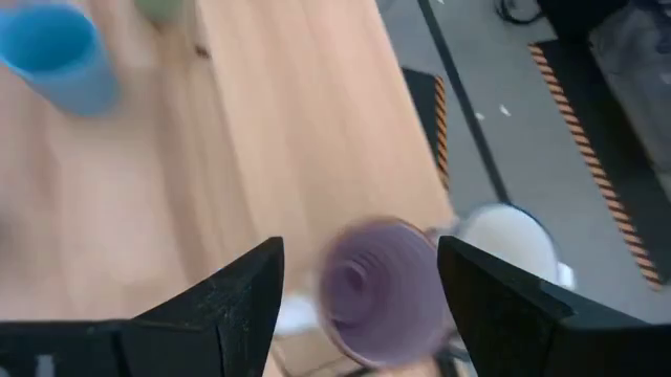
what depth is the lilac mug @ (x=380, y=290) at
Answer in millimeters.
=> 258
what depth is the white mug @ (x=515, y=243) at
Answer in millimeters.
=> 234
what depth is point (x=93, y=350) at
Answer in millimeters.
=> 35
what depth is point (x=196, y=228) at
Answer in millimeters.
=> 412
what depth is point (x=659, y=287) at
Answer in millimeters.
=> 1762
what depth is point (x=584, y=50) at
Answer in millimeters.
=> 2093
